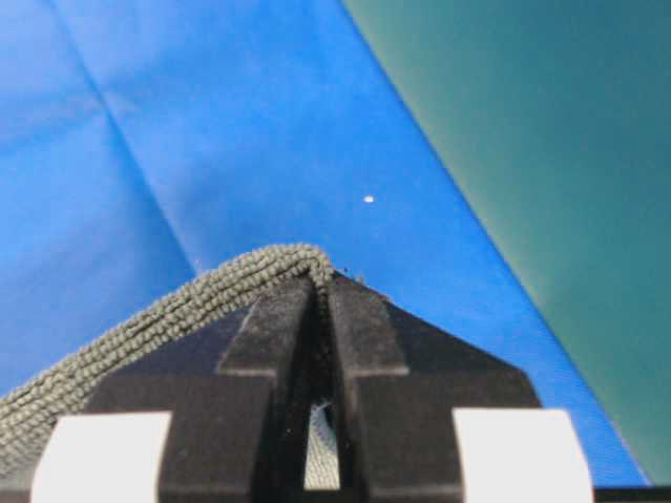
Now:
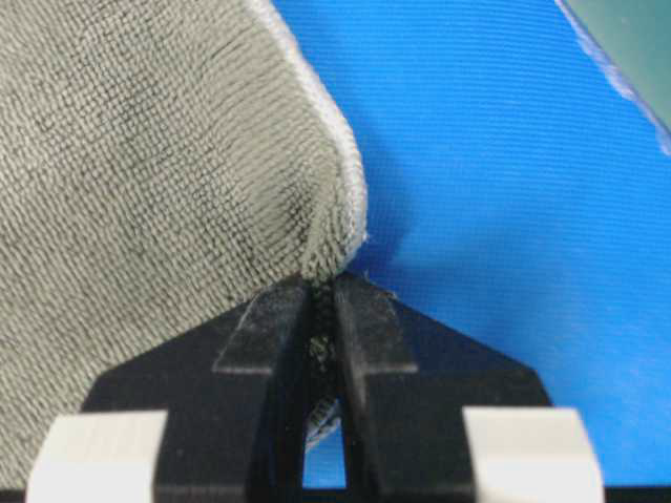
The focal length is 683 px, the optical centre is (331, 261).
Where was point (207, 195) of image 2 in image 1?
out of view
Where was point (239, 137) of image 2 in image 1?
out of view
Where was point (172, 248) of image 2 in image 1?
out of view
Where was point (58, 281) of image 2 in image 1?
out of view
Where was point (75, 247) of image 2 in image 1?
out of view
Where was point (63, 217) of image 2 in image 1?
out of view
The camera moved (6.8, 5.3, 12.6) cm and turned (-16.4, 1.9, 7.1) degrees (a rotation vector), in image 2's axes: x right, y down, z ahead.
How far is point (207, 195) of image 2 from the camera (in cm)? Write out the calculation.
In image 1: out of view, so can't triangulate
Depth ≈ 16.9 cm
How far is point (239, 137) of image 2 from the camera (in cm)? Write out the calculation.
In image 1: out of view, so can't triangulate
Depth ≈ 16.9 cm
